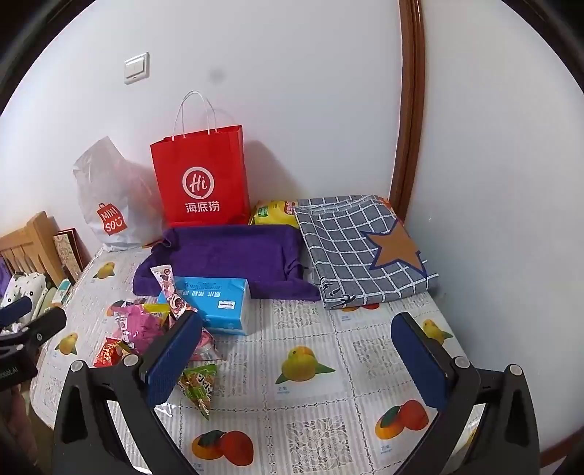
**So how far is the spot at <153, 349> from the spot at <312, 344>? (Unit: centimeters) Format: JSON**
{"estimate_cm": 30.1}

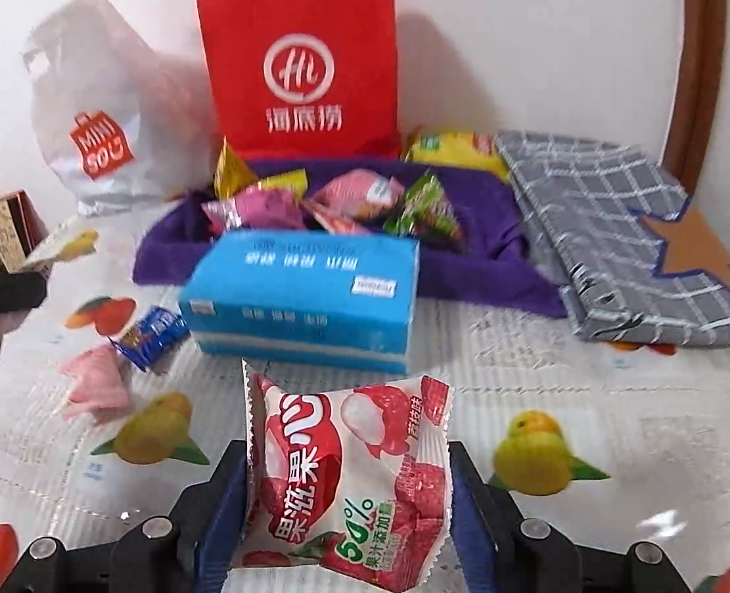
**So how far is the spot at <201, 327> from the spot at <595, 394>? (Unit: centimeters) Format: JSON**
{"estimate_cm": 28.4}

